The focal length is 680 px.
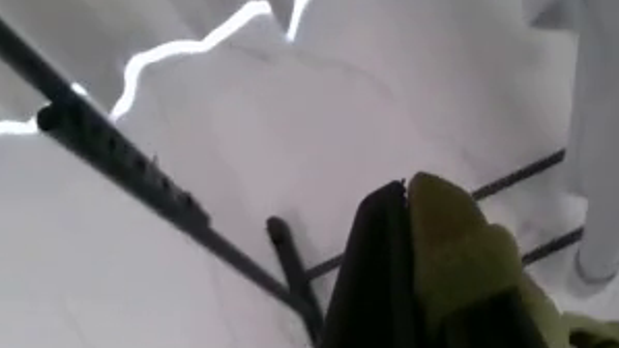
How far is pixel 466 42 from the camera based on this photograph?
1.33m

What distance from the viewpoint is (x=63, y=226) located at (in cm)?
139.9

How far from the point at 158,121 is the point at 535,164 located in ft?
2.54

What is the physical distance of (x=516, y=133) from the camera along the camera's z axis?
4.001ft

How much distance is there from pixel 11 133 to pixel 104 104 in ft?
0.81

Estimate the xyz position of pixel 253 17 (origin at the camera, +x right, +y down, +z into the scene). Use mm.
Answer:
(-115, -330, 1464)

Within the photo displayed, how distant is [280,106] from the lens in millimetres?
1384

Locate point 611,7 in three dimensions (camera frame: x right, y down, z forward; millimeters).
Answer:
(255, -140, 559)

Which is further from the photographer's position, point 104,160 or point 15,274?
point 15,274

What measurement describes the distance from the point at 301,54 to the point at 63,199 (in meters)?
0.58

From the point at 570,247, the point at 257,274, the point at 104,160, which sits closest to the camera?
the point at 104,160

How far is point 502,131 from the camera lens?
1.23 metres

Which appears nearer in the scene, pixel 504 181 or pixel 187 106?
pixel 504 181

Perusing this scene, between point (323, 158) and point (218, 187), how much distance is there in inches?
8.58

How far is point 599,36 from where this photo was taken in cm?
61.2

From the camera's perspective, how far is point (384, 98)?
132.8 centimetres

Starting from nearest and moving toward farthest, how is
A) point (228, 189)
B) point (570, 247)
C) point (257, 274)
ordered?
point (257, 274)
point (570, 247)
point (228, 189)

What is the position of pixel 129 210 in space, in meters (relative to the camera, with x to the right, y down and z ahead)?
(-0.359, 0.075, 1.373)

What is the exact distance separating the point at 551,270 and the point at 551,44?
0.45m

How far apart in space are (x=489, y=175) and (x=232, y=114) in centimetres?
53.7

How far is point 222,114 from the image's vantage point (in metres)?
1.41

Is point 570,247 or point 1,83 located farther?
point 1,83

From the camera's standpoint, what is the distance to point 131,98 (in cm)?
148.9
